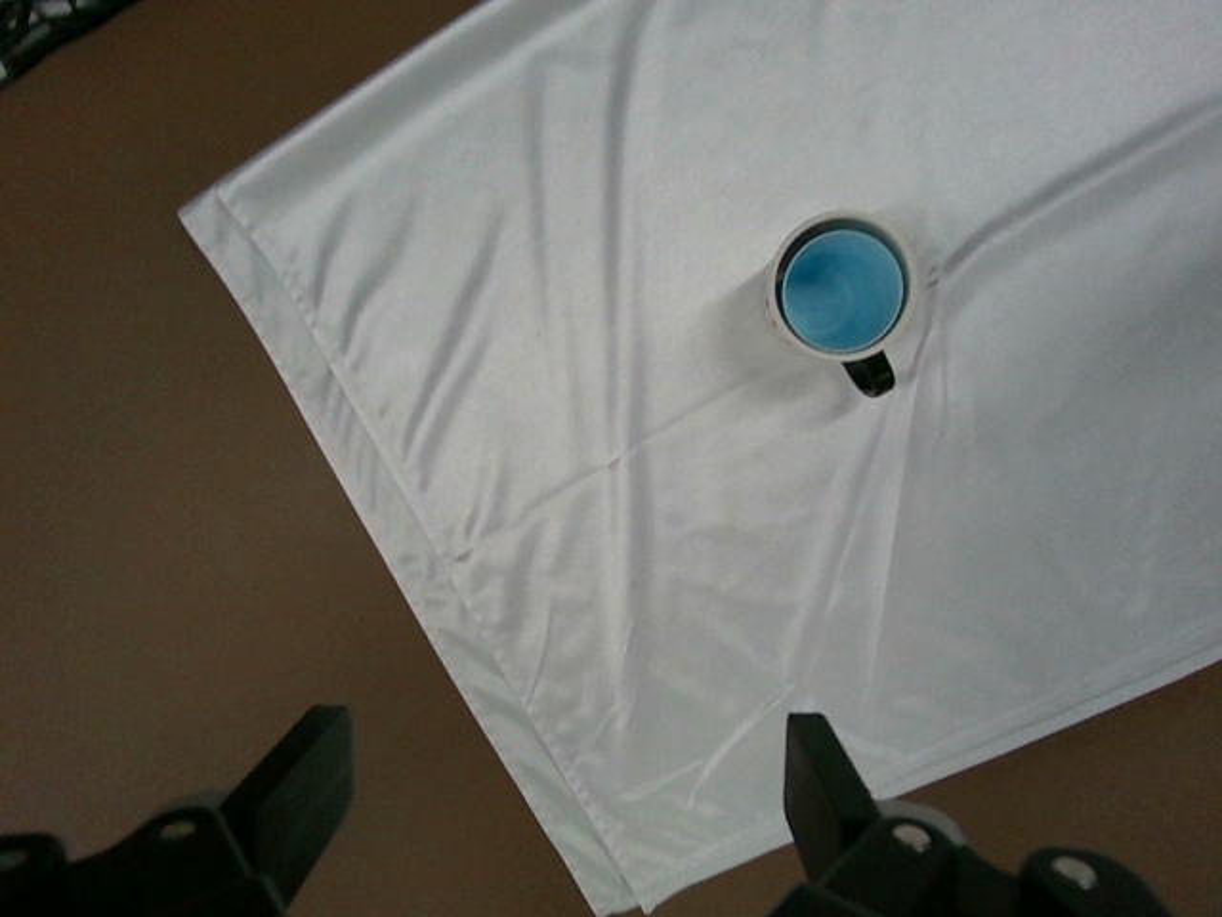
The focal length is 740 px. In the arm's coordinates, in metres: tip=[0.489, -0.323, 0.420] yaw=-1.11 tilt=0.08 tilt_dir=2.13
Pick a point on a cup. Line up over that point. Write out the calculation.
Cup: pixel (842, 276)
Going straight down, the gripper lands at: (649, 493)
Error right in the picture ≈ 0.142 m
Error up in the picture ≈ 0.160 m
Picture right, in the arm's axes = (cos(yaw), sin(yaw)) = (cos(-1.11), sin(-1.11)) = (0.445, -0.896)
Picture up, in the arm's axes = (-sin(yaw), cos(yaw)) = (0.896, 0.445)
Move = error right · picture right + error up · picture up = 0.142 · (0.445, -0.896) + 0.160 · (0.896, 0.445) = (0.207, -0.056) m
Goal = tip + move = (0.489, -0.323) + (0.207, -0.056) = (0.696, -0.379) m
Distance to move = √(0.207² + (-0.056)²) = 0.214 m
Lined up before the move (within 0.02 m)? 0.214 ≥ 0.02, so no
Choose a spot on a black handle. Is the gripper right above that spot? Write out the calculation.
Black handle: pixel (871, 373)
Going straight down, the gripper lands at: (649, 493)
Error right in the picture ≈ 0.158 m
Error up in the picture ≈ 0.090 m
Picture right, in the arm's axes = (cos(yaw), sin(yaw)) = (cos(-1.11), sin(-1.11)) = (0.445, -0.896)
Picture up, in the arm's axes = (-sin(yaw), cos(yaw)) = (0.896, 0.445)
Move = error right · picture right + error up · picture up = 0.158 · (0.445, -0.896) + 0.090 · (0.896, 0.445) = (0.151, -0.102) m
Goal = tip + move = (0.489, -0.323) + (0.151, -0.102) = (0.640, -0.425) m
Distance to move = √(0.151² + (-0.102)²) = 0.182 m
Lined up (within 0.02 m)? 0.182 ≥ 0.02, so no
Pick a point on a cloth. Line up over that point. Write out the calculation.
Cloth: pixel (659, 539)
Going straight down, the gripper lands at: (649, 493)
Error right in the picture ≈ 0.009 m
Error up in the picture ≈ -0.037 m
Picture right, in the arm's axes = (cos(yaw), sin(yaw)) = (cos(-1.11), sin(-1.11)) = (0.445, -0.896)
Picture up, in the arm's axes = (-sin(yaw), cos(yaw)) = (0.896, 0.445)
Move = error right · picture right + error up · picture up = 0.009 · (0.445, -0.896) + (-0.037) · (0.896, 0.445) = (-0.029, -0.025) m
Goal = tip + move = (0.489, -0.323) + (-0.029, -0.025) = (0.460, -0.348) m
Distance to move = √((-0.029)² + (-0.025)²) = 0.038 m
Lined up before the move (within 0.02 m)? 0.038 ≥ 0.02, so no
